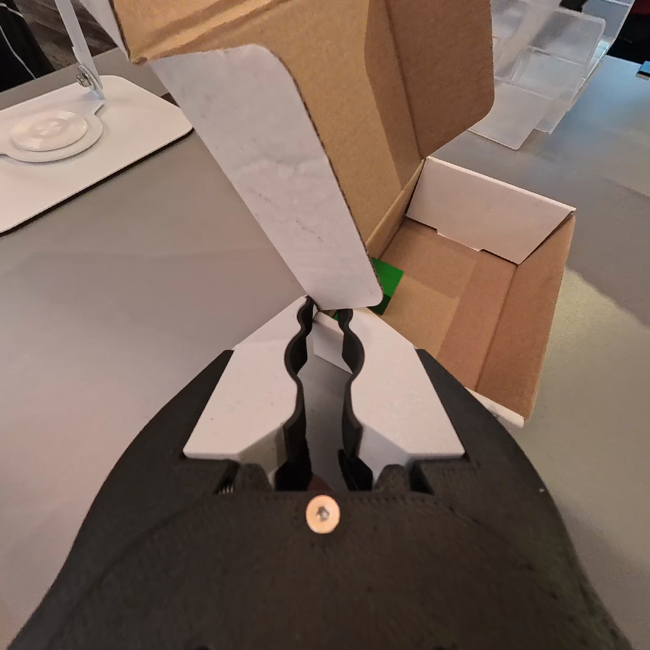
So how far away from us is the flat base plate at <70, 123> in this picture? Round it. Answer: 0.27 m
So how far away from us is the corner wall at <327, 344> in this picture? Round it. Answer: 0.16 m
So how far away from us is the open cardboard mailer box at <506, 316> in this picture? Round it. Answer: 0.19 m
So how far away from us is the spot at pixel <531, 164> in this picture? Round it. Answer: 0.29 m
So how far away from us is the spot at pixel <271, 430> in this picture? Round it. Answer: 0.07 m
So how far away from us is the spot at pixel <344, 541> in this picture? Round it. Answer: 0.05 m
